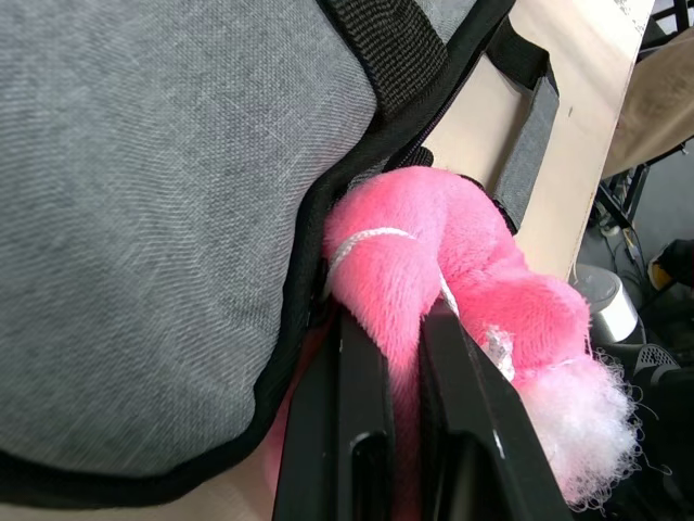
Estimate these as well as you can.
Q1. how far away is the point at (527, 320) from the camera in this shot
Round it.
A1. The camera is separated from the point at (527, 320) by 4 inches.

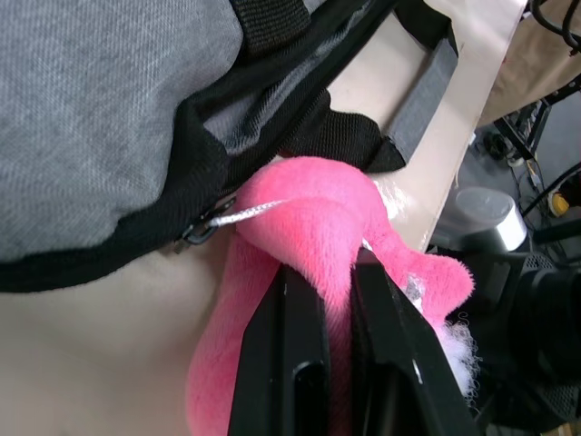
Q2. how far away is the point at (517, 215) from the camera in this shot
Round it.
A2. The camera is separated from the point at (517, 215) by 14 inches.

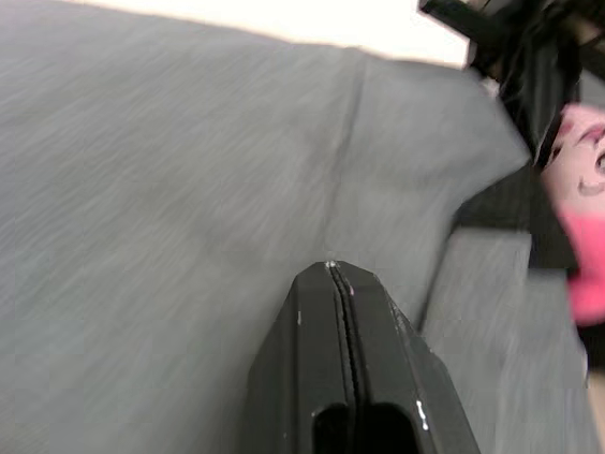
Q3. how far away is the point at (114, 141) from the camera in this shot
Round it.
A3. The camera is separated from the point at (114, 141) by 4 inches.

